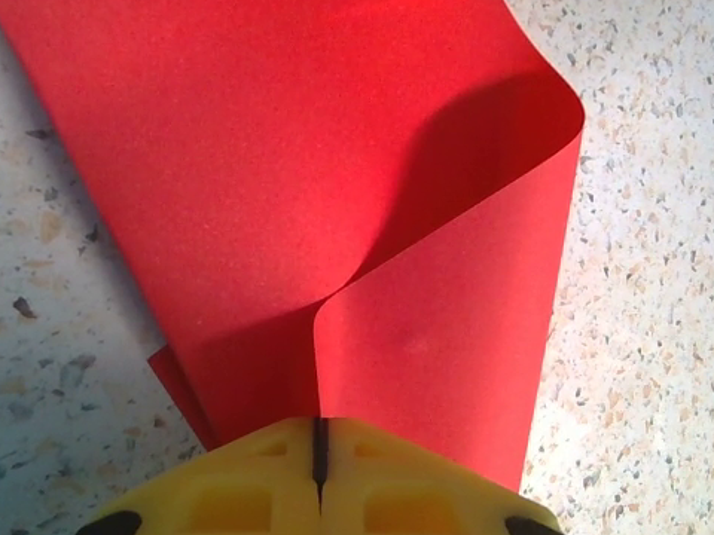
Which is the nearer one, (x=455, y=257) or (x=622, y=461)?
(x=455, y=257)

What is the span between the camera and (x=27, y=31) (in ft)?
0.249

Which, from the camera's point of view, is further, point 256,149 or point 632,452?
point 632,452

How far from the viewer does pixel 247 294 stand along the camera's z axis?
0.094 metres

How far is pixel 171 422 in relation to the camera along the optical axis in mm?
93

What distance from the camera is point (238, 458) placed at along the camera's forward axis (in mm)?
75

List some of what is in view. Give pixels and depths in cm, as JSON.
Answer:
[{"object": "paper", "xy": [284, 180], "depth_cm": 9.7}]

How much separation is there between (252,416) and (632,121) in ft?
0.402

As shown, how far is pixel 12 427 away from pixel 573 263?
121mm

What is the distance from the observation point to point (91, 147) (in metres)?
0.081

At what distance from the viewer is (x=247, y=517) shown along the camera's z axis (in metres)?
0.071

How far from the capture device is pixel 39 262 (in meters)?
0.082

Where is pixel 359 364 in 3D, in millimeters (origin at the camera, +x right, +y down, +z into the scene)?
(0, 17, 105)

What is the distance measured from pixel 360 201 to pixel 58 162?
0.167 feet

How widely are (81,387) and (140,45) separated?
52 millimetres

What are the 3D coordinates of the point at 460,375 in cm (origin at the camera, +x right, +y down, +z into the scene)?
(2.0, 2.1, 11.6)

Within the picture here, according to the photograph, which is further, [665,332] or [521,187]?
[665,332]

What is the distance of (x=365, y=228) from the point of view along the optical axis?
0.106 m
